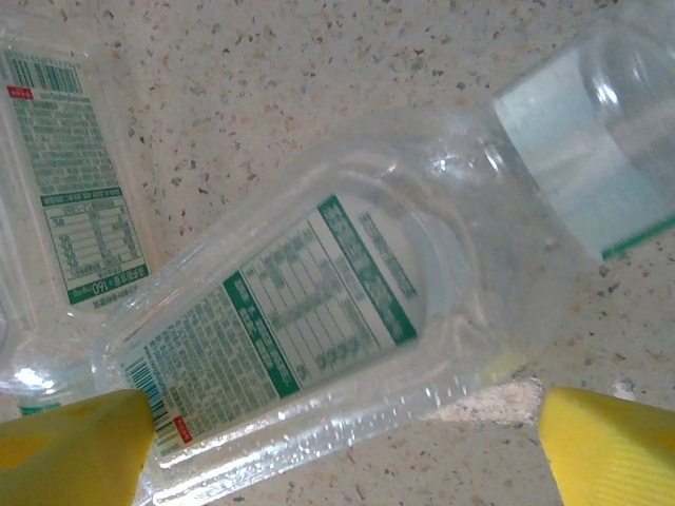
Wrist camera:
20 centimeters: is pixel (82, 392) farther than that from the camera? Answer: No.
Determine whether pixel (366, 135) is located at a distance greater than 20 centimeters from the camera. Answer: No.
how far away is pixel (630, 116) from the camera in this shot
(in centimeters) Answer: 10.5 centimeters.
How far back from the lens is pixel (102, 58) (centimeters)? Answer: 15.4 centimeters.
